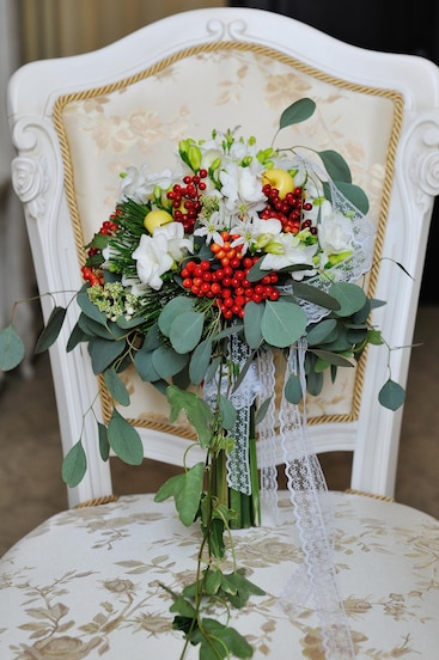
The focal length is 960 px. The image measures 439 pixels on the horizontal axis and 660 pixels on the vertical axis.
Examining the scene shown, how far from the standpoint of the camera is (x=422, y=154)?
1.23 meters

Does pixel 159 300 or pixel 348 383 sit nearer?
pixel 159 300

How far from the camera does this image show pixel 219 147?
3.39 feet

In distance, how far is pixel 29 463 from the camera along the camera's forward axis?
8.79 ft

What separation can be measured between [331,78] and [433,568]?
63cm

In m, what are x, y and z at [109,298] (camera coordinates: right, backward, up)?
(-0.12, -1.05, 0.03)

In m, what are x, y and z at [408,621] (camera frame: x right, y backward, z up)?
(0.18, -0.92, -0.28)

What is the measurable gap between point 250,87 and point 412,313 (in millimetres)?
368

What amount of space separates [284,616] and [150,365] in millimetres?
302

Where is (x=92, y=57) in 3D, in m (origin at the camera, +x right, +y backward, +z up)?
(-0.17, -1.27, 0.36)

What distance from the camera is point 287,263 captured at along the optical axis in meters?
0.95

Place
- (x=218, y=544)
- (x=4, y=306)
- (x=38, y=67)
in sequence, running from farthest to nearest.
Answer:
(x=4, y=306), (x=38, y=67), (x=218, y=544)

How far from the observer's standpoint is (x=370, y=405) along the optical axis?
1287 millimetres

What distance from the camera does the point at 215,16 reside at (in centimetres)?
127

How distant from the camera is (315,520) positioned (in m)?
1.04

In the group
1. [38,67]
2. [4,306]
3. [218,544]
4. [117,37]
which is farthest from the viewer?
[117,37]

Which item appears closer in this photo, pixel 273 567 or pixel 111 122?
pixel 273 567

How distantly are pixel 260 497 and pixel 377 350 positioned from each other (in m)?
0.28

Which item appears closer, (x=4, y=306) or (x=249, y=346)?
(x=249, y=346)

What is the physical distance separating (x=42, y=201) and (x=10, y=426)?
1.87 metres

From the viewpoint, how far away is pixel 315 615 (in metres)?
0.92

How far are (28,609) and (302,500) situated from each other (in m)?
0.31

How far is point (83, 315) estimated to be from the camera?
1077 mm
